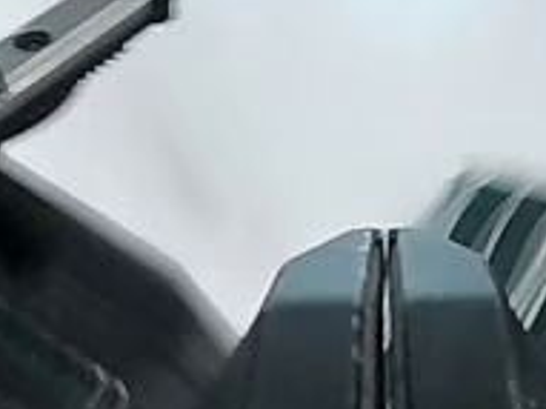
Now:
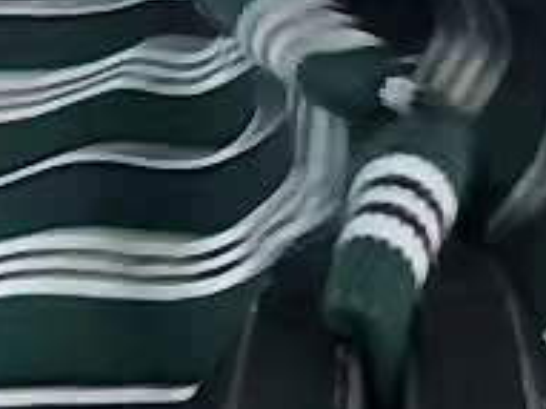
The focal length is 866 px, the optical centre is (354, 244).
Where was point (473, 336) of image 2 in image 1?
on the gripper
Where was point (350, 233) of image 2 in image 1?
moved
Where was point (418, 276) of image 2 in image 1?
moved
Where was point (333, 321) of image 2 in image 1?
on the gripper
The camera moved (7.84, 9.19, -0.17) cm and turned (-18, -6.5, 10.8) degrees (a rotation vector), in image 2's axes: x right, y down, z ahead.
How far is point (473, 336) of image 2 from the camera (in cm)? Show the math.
In image 1: it moves with the camera, so can't triangulate
Estimated depth: about 6.8 cm
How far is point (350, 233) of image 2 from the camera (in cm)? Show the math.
In image 1: it moved, so can't triangulate
Estimated depth: about 7.4 cm
